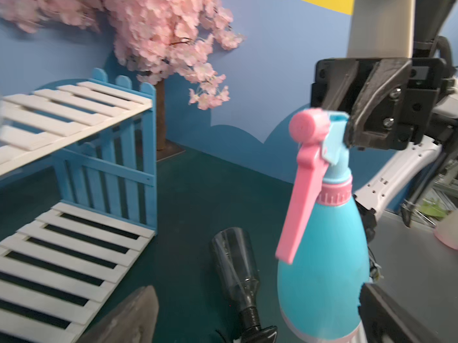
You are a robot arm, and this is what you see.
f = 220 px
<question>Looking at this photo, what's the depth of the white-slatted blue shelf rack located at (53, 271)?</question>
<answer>33.9 centimeters</answer>
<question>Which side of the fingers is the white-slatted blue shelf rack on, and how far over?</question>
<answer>32.1 centimeters left</answer>
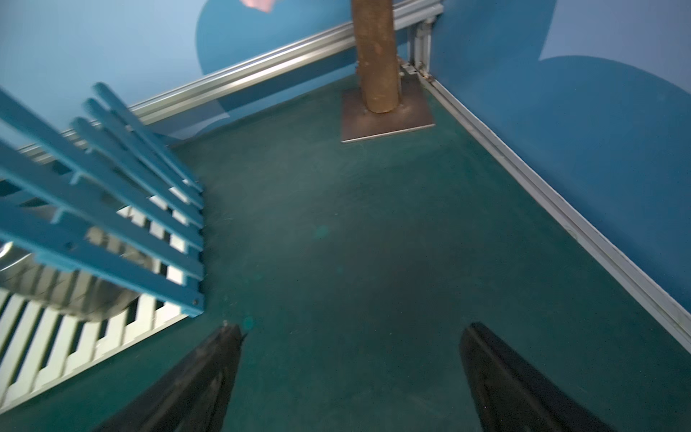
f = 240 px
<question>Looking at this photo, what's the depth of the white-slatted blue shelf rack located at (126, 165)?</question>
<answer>24.4 centimeters</answer>
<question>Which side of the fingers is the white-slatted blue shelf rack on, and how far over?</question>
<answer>22.4 centimeters left</answer>
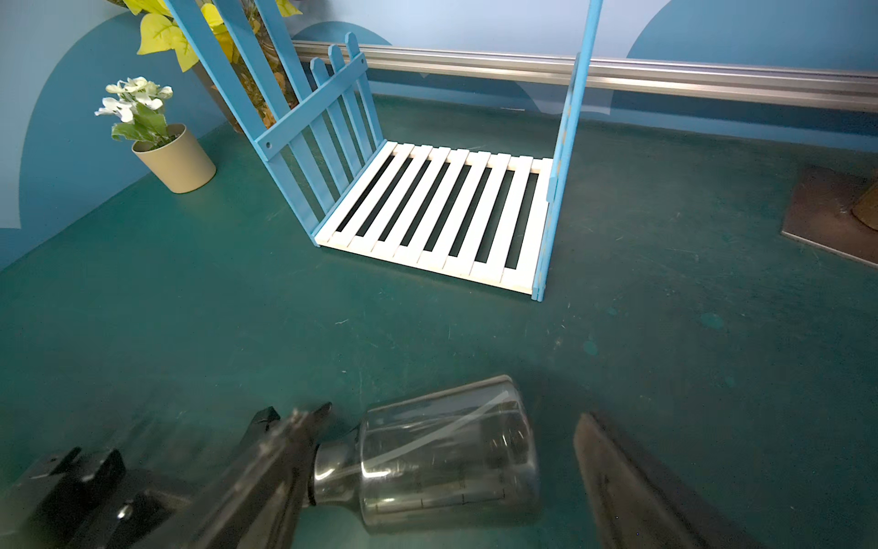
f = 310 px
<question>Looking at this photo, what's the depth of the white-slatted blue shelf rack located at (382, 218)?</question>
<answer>41.8 centimeters</answer>
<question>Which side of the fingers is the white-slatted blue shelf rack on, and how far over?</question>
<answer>8.0 centimeters left</answer>
